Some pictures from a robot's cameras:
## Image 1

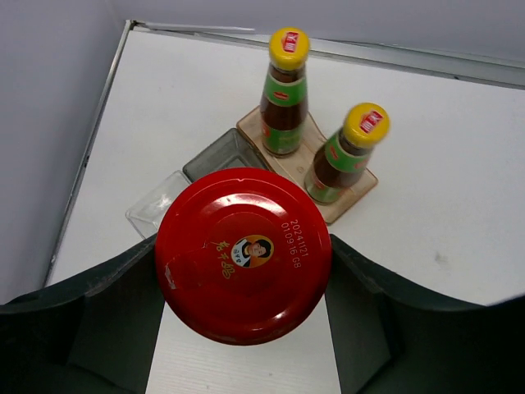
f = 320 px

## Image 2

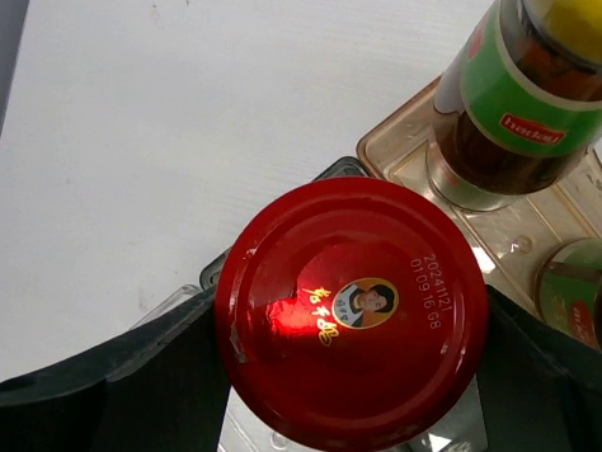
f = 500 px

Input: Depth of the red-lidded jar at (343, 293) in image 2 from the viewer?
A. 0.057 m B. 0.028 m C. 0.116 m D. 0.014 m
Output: C
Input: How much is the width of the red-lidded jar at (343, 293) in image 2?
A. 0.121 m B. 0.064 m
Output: B
